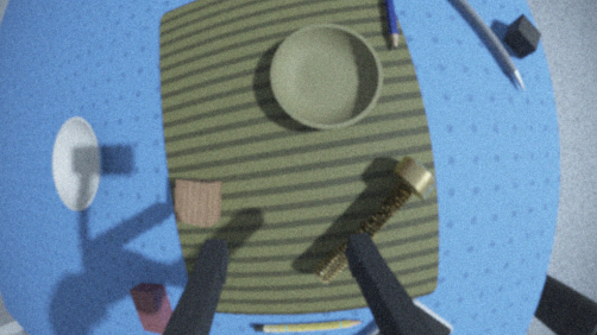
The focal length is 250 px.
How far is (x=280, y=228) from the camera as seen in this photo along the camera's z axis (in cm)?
19.0

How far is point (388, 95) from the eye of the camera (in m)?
0.179

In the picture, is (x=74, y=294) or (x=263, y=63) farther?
(x=74, y=294)

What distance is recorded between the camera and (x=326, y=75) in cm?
17.9

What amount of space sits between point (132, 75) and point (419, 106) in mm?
268

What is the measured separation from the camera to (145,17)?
20.1 cm

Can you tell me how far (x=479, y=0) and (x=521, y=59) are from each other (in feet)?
0.232

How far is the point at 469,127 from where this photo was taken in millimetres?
175

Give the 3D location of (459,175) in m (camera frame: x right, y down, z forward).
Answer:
(0.132, 0.008, 0.177)

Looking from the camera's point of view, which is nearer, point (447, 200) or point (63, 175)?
point (447, 200)

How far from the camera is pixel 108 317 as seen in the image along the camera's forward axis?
22.1 cm

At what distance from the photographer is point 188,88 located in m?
0.195

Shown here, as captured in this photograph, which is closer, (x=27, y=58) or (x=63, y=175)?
(x=63, y=175)

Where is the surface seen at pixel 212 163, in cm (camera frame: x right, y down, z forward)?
(-6.9, -0.3, 19.4)

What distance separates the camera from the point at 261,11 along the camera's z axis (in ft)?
0.611

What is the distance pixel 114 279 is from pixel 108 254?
0.105ft

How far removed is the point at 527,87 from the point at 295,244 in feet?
0.866
